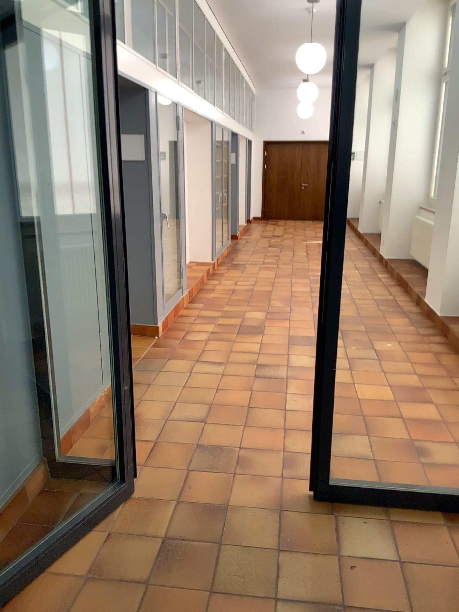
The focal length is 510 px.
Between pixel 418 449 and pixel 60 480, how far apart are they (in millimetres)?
1953

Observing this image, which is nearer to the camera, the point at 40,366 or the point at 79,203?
the point at 40,366

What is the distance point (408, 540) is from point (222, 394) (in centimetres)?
162

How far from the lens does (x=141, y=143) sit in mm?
4484

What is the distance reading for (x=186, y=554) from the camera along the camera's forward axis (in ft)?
6.85

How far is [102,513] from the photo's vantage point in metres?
2.33

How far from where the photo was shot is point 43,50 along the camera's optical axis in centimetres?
244

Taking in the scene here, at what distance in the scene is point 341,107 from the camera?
1.96 m

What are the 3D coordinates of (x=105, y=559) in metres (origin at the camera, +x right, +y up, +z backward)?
(-0.50, -1.06, -2.06)

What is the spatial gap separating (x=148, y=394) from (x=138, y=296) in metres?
1.39

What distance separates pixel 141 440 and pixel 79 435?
1.26ft

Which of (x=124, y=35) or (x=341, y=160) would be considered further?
(x=124, y=35)

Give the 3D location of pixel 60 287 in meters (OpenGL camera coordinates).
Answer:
(-0.88, 0.06, -2.65)

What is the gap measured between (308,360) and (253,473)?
156cm

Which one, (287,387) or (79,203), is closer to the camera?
(79,203)

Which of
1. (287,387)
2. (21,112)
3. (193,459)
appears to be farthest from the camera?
(287,387)

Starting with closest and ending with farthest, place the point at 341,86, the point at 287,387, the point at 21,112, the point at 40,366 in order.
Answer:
the point at 341,86 → the point at 21,112 → the point at 40,366 → the point at 287,387

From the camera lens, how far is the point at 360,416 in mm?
3240

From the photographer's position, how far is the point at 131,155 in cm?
440

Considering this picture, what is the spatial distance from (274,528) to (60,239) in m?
1.76

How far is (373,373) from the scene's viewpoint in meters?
3.91

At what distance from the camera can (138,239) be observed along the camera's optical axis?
15.2 feet

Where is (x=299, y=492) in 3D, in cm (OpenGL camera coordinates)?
(35, -95, -250)
